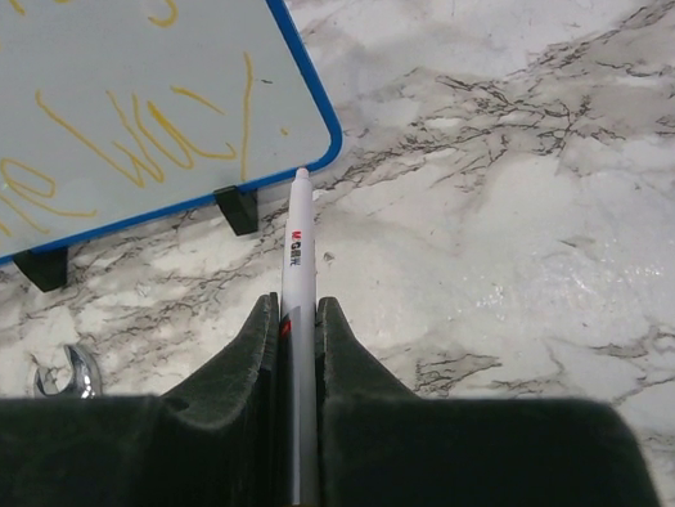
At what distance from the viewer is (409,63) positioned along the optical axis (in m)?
0.287

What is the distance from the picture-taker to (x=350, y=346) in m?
0.105

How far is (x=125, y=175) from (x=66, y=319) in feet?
0.386

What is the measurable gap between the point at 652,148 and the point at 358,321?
164mm

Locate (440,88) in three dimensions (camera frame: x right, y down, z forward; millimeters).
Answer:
(57, -91, 278)

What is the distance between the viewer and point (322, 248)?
27.7cm

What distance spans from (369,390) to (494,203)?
0.193m

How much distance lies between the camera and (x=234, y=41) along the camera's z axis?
20.8cm

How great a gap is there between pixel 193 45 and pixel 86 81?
54 millimetres

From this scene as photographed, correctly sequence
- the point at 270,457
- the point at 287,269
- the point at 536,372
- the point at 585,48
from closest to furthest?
the point at 270,457 → the point at 287,269 → the point at 536,372 → the point at 585,48

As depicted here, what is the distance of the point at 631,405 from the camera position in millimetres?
217

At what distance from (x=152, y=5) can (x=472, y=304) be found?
7.58 inches

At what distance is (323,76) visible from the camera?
0.302 meters

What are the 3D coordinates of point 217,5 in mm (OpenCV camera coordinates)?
(-48, -98, 196)

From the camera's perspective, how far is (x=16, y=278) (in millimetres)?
342

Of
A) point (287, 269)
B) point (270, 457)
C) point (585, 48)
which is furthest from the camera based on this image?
point (585, 48)

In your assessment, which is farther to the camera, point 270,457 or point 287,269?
point 287,269

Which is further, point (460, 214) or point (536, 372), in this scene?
point (460, 214)

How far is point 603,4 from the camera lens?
10.25 inches

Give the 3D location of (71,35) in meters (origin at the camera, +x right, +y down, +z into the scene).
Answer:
(-0.111, -0.091, 0.204)

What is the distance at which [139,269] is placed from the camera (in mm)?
311

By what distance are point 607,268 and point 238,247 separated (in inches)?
7.54

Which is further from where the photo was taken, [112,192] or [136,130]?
[112,192]
